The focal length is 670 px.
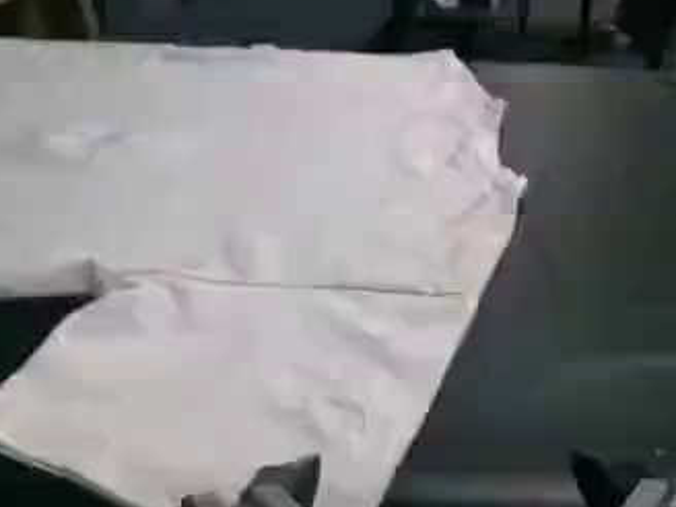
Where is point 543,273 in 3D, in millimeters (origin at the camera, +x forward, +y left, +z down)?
(394, -124, 12)

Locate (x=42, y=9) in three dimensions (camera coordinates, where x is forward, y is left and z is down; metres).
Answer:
(1.364, 0.549, -0.454)

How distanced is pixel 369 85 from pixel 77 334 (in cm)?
38.7

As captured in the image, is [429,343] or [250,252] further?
[250,252]

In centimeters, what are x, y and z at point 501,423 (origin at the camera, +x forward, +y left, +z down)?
(29.9, -7.6, 7.8)

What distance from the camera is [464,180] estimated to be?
1.600ft

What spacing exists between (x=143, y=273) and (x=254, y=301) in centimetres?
7.1

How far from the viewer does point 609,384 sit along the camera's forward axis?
31.6 centimetres

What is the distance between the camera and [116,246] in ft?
1.39

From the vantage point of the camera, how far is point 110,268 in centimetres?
40.3

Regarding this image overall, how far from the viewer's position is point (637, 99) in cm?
61.5

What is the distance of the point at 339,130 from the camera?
56.1 cm

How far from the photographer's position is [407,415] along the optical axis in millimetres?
304

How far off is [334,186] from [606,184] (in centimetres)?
19.8

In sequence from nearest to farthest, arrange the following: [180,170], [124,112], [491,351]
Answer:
[491,351], [180,170], [124,112]

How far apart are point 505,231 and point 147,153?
0.897 ft

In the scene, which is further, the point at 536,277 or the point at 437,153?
the point at 437,153

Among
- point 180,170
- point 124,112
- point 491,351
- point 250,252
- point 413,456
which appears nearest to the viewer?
point 413,456

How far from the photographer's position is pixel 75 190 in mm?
482

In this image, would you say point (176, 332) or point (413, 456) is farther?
point (176, 332)

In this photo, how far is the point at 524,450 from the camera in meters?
0.28

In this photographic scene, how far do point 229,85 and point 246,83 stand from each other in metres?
0.02

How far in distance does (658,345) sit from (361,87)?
15.43 inches
